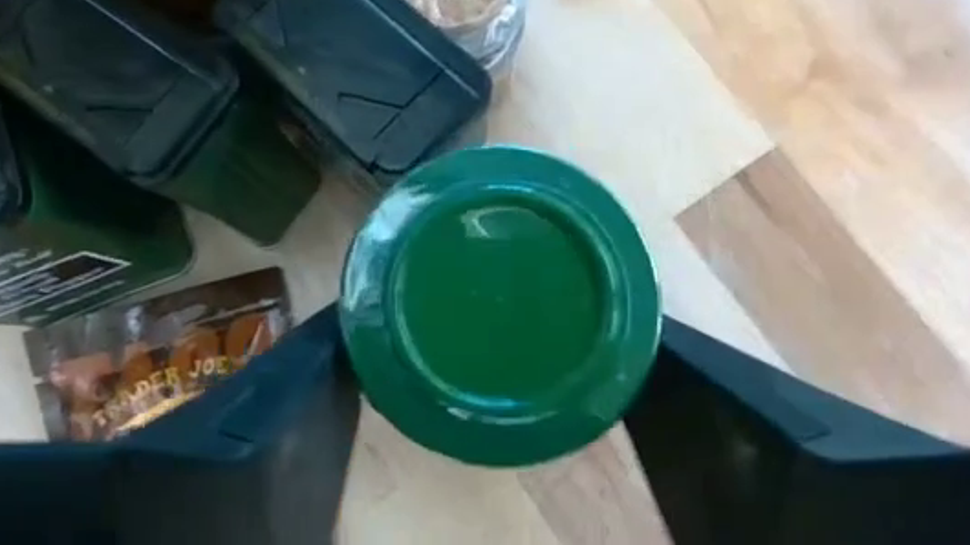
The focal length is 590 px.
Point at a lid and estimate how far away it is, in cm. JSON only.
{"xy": [388, 408], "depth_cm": 8.0}
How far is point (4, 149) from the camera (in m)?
0.119
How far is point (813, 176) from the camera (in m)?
0.194
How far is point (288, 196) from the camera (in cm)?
17.7
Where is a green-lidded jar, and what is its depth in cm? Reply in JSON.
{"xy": [500, 299], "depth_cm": 8.1}
